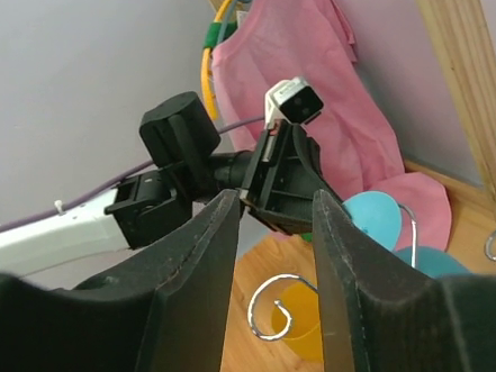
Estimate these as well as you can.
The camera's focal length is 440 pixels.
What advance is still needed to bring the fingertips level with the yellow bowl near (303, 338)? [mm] Around 79 millimeters.
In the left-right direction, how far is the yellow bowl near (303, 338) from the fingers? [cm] 1.8 centimeters to the right.
